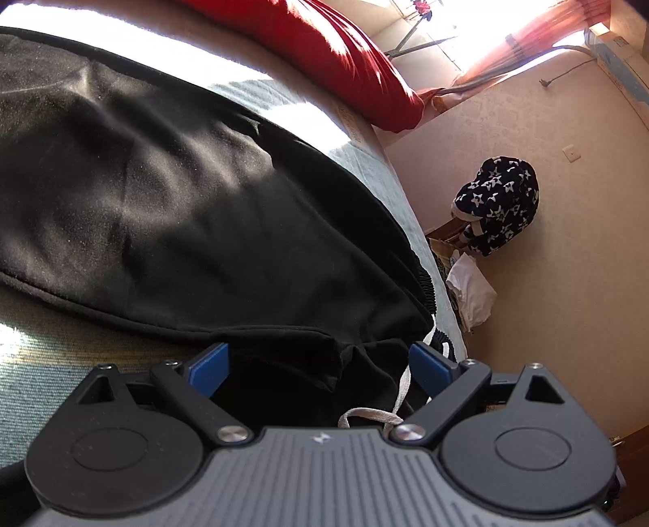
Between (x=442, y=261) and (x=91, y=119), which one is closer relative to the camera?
(x=91, y=119)

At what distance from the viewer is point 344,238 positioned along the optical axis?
0.309 m

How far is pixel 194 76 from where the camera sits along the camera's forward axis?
0.255 m

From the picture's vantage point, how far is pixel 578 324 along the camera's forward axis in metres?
1.020

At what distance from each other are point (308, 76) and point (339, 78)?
72mm

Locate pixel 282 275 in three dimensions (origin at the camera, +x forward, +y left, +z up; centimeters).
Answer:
(22.4, 2.8, 0.0)

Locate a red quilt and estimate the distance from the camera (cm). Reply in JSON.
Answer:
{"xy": [345, 61], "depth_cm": 52.1}

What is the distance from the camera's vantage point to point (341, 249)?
0.297m

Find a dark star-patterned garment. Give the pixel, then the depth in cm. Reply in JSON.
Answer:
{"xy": [499, 203], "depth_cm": 98.4}

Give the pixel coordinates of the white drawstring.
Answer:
(404, 385)

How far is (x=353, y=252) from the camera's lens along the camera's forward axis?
1.001ft

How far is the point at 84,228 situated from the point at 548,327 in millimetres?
1581

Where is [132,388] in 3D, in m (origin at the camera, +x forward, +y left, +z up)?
(0.078, 0.060, -0.036)

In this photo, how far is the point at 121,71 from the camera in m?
0.175

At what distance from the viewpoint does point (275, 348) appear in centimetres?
16.2

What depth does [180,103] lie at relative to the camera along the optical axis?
0.719 feet

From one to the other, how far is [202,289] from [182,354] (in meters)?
0.042

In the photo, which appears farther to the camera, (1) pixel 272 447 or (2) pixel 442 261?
(2) pixel 442 261

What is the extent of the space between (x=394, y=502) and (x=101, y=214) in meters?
0.181

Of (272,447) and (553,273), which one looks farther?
(553,273)
